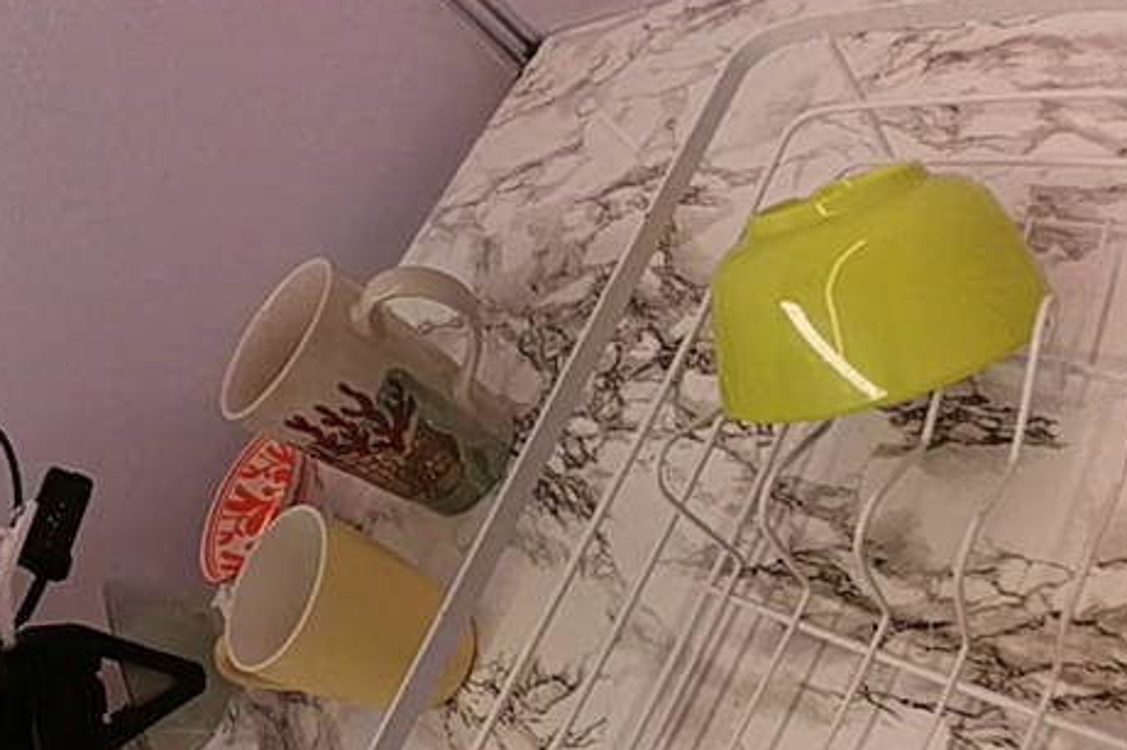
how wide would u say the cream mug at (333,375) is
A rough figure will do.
about 15 cm

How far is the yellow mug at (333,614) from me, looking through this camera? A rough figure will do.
about 34 cm

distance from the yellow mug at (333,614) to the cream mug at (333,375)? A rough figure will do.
about 11 cm

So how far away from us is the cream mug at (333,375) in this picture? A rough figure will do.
about 38 cm

